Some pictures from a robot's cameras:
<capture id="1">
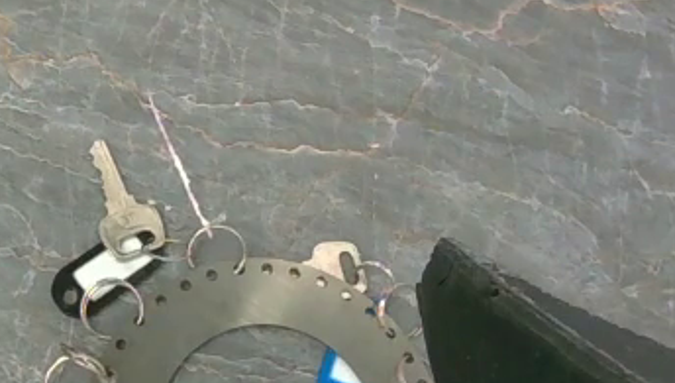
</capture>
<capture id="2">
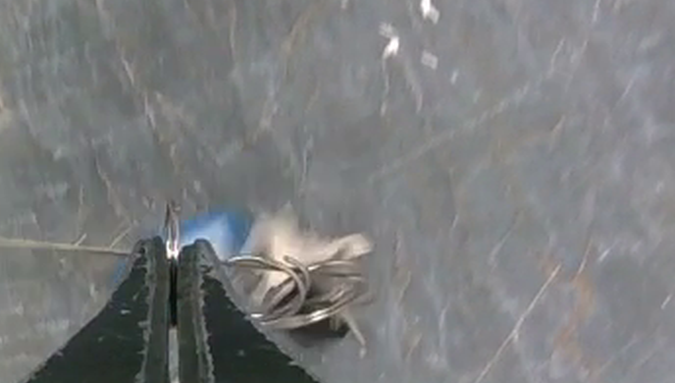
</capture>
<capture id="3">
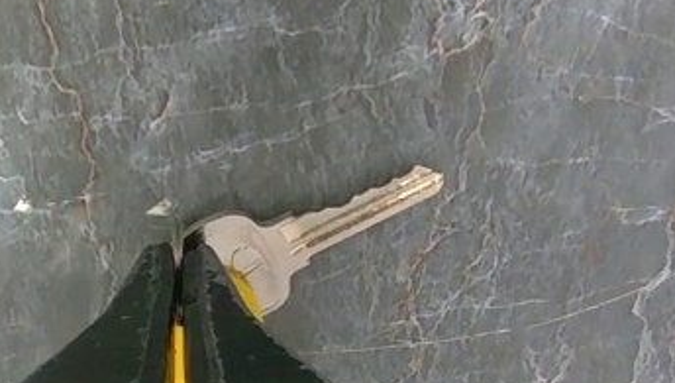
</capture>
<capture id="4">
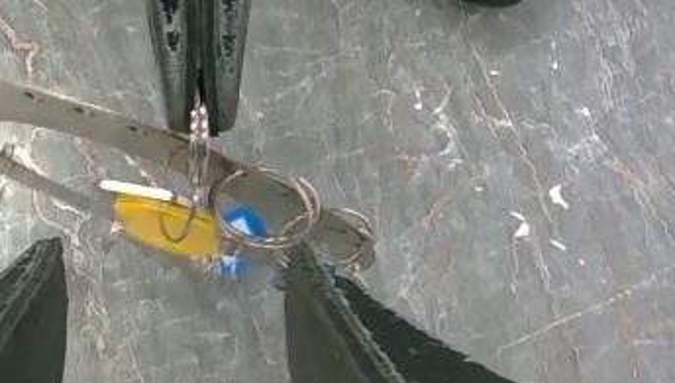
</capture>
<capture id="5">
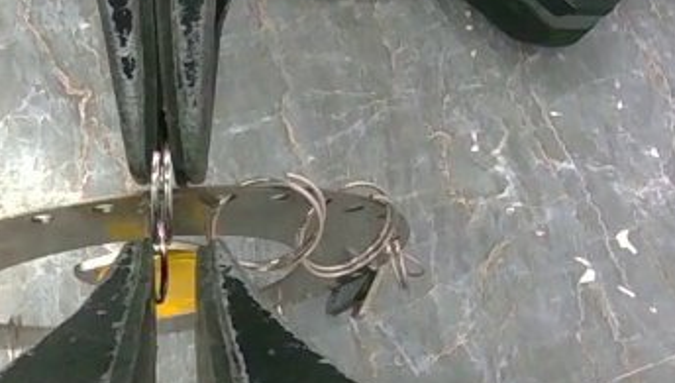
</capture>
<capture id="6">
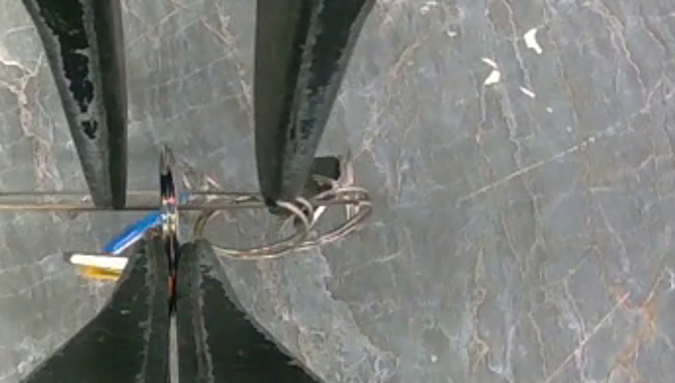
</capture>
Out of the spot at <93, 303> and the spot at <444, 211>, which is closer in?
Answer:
spot at <93, 303>
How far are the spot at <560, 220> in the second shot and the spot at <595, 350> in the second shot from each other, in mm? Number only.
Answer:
56
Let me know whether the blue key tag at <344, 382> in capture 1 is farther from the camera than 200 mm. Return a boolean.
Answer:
true
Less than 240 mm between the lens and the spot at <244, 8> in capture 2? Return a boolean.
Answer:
false
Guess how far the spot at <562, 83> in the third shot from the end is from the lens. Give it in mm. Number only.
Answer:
427
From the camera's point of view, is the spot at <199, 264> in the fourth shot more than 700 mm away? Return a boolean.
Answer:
false
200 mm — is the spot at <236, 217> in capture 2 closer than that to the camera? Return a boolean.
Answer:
false
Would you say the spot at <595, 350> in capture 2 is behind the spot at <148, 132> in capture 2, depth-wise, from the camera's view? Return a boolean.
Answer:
true
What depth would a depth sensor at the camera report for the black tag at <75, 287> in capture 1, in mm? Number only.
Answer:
313
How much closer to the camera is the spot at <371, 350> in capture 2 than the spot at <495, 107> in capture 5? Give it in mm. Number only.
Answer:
69
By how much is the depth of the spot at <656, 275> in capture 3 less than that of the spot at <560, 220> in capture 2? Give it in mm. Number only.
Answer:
190
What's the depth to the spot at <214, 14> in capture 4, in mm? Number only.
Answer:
136
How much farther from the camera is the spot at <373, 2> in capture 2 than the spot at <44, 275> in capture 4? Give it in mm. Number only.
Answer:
229
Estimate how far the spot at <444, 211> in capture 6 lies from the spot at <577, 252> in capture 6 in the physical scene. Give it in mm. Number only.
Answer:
67
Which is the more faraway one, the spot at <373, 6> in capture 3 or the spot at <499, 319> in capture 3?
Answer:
spot at <499, 319> in capture 3
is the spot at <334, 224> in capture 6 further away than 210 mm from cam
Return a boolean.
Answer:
true
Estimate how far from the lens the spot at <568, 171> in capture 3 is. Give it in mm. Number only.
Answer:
171
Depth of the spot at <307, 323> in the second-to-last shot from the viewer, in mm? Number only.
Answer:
356
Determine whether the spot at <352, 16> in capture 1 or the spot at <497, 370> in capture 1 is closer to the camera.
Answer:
spot at <497, 370> in capture 1
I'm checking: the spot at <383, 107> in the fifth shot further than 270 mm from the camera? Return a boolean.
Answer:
true
